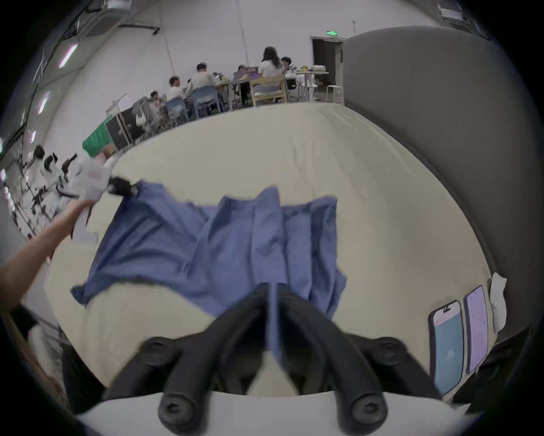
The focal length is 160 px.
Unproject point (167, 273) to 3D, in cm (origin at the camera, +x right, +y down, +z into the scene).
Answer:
(-18.0, 9.5, 23.0)

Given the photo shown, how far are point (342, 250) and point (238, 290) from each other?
0.17 m

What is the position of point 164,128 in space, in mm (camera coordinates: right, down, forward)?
(-2662, -2208, 3001)

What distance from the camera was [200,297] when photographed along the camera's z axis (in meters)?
0.21

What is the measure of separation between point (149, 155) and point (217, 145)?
50.4cm

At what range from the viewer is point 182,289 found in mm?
211

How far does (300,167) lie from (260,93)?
2570 mm

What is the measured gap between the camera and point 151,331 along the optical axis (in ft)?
0.54

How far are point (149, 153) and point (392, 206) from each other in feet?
3.74

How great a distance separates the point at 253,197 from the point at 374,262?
258mm

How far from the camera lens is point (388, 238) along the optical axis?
0.23 m

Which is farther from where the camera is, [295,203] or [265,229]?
[295,203]

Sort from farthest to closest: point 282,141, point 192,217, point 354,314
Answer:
point 282,141, point 192,217, point 354,314

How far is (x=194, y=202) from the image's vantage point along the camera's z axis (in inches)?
13.87

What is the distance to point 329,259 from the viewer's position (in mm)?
216

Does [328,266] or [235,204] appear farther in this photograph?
[235,204]

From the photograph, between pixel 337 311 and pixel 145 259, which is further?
pixel 145 259

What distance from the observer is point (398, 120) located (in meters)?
0.44

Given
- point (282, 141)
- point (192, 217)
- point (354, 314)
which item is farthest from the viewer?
point (282, 141)

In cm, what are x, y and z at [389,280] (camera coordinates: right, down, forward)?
(17.4, 9.3, 18.7)

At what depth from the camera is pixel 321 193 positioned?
320 millimetres

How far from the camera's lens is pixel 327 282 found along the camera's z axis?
19.9 cm

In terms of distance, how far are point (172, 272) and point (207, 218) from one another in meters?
0.12
